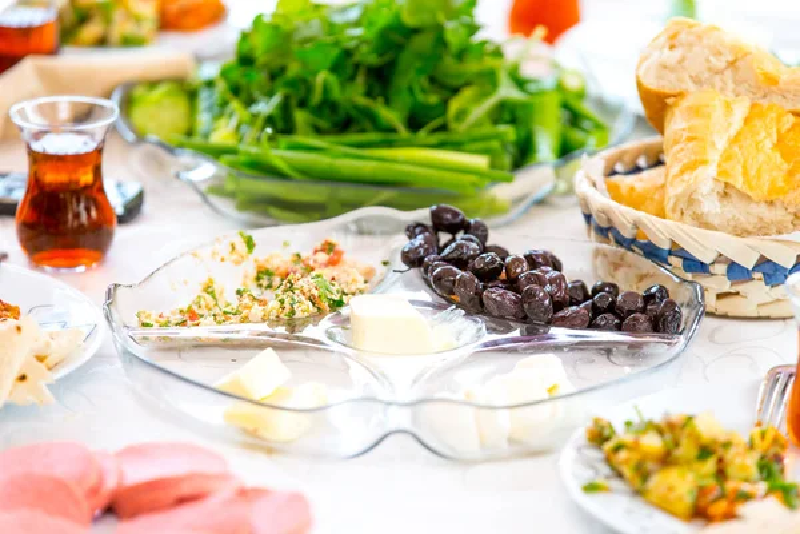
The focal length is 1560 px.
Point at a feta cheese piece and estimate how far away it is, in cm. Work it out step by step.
Pixel: (279, 417)
Edge pixels: (227, 422), (327, 399)
Size in the image = √((327 - 227)² + (422 - 399)²) = 103 px
Real size ≈ 4.2 cm
Distance = focal length × real size / size in the image = 1560 × 4.2 / 103 = 63.6 cm
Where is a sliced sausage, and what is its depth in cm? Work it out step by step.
Pixel: (168, 493)
Edge pixels: (112, 505), (235, 478)
Size in the image = √((235 - 112)² + (505 - 478)²) = 126 px
Real size ≈ 4.7 cm
Distance = focal length × real size / size in the image = 1560 × 4.7 / 126 = 58.2 cm
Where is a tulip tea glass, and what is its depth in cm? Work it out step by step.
Pixel: (64, 182)
Edge pixels: (64, 96), (66, 270)
Size in the image = √((66 - 64)² + (270 - 96)²) = 174 px
Real size ≈ 9.0 cm
Distance = focal length × real size / size in the image = 1560 × 9.0 / 174 = 80.7 cm
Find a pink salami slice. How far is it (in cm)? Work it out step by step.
Pixel: (167, 477)
Edge pixels: (118, 486), (227, 466)
Size in the image = √((227 - 118)² + (486 - 466)²) = 111 px
Real size ≈ 4.2 cm
Distance = focal length × real size / size in the image = 1560 × 4.2 / 111 = 59.0 cm
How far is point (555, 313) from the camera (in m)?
0.719
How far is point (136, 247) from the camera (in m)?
0.866
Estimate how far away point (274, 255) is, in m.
0.779
